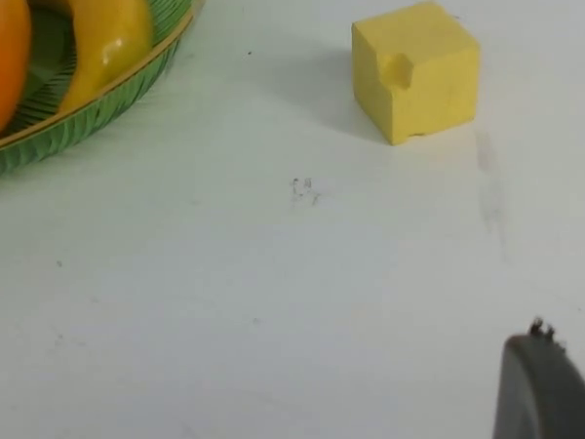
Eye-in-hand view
1. How far do you reckon the yellow cube @ (415, 71) is from the point at (224, 415), in cm? Reply in plain English.
It's about 13.6 cm.
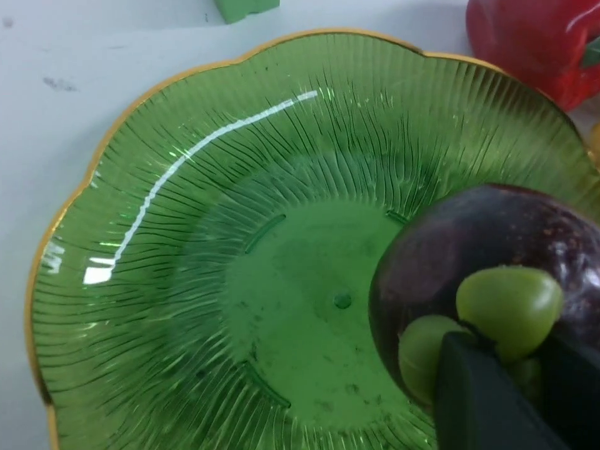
2. How far do you reckon the point at (34, 413) is from the mangosteen @ (507, 232), in cm? Reply in plain English.
It's about 21.3 cm.
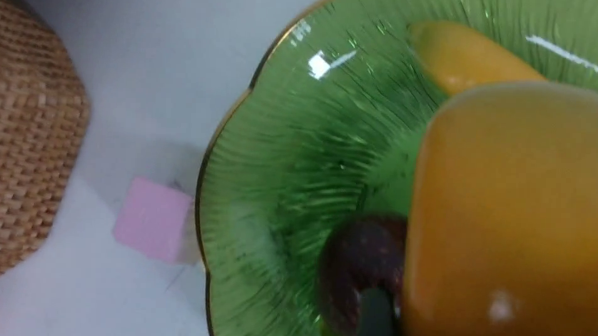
3. How far do you reckon the point at (69, 167) is from the mango @ (556, 245), in cm? Reply in plain English.
It's about 31.3 cm.
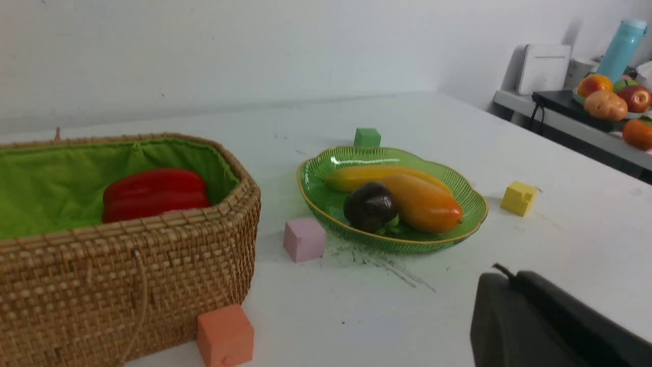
4. How far do you reckon the side shelf @ (560, 122) is from the point at (321, 224), in cm? Reply in plain English.
It's about 82.7 cm.
